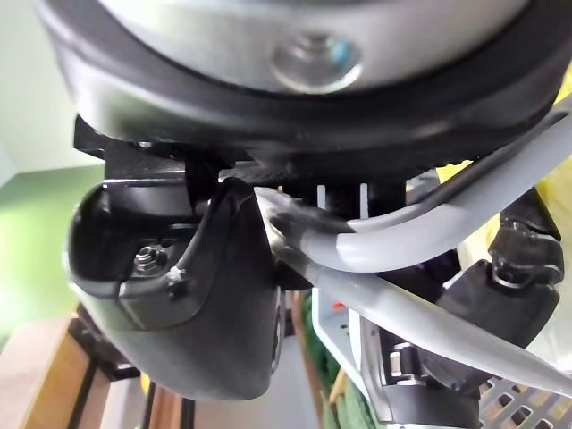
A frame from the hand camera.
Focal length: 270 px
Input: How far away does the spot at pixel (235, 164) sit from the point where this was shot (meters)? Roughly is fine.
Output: 0.07 meters
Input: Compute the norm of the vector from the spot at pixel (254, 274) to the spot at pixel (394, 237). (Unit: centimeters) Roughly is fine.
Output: 4 centimeters
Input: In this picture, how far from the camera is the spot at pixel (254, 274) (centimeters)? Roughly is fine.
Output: 7 centimeters
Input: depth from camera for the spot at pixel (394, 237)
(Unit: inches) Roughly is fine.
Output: 3 inches
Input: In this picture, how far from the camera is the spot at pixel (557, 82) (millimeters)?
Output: 49 millimeters
